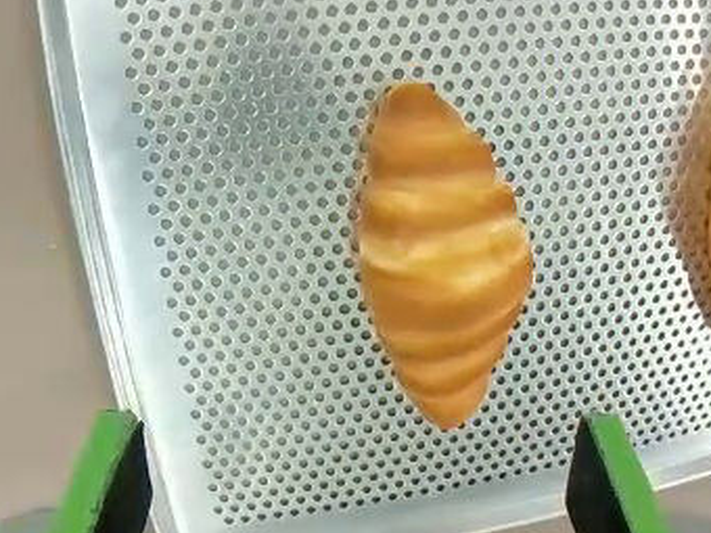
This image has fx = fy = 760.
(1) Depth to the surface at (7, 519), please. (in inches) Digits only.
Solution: 13.6
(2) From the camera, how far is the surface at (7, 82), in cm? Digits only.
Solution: 27.5
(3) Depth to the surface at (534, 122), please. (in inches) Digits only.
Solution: 12.2
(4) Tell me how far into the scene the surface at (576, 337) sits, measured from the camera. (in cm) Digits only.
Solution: 34.9
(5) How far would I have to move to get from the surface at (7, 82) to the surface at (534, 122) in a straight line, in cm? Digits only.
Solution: 21.8
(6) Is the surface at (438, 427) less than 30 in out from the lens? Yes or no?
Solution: yes
